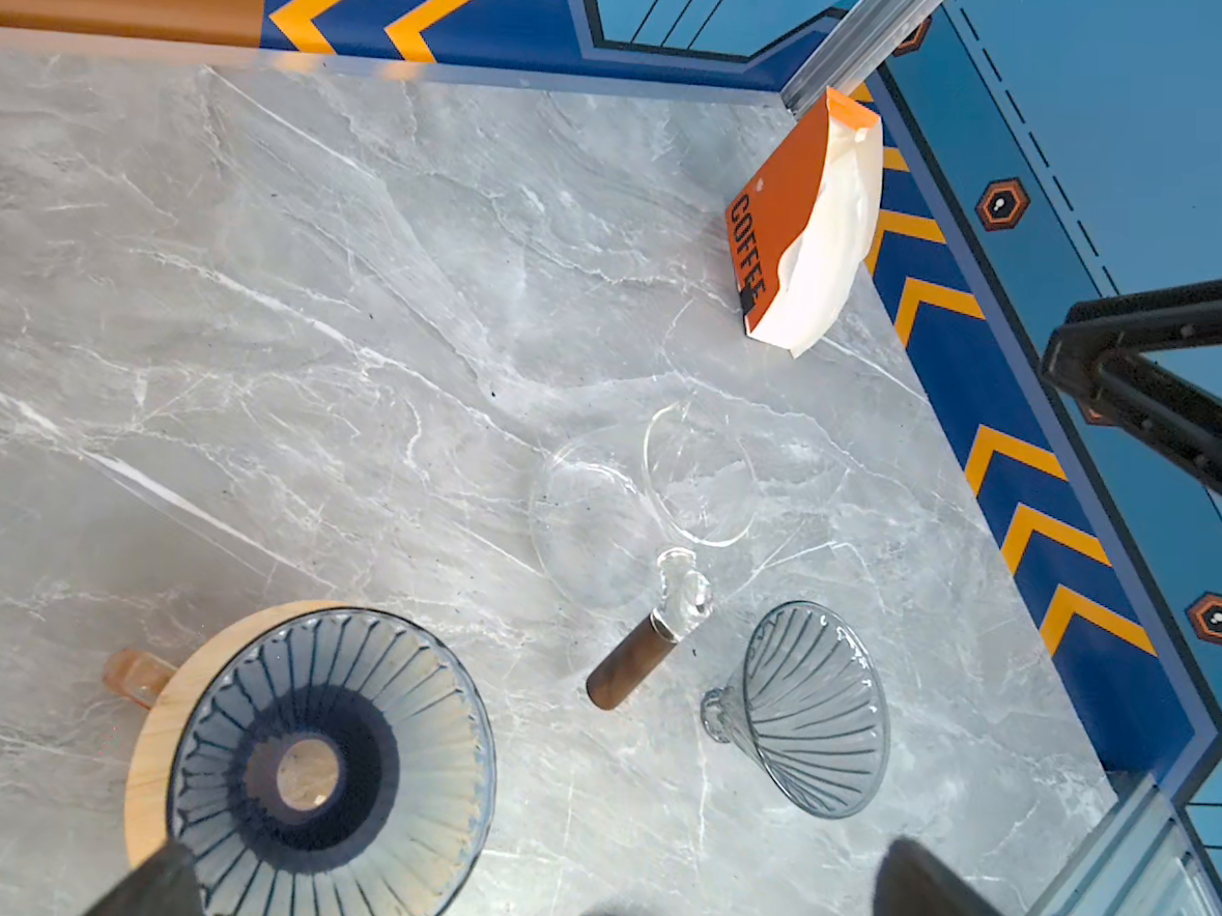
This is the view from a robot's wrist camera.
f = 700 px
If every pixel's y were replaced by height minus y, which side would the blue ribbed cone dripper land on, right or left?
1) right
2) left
2) left
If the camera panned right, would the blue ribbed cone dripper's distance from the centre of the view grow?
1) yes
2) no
1) yes
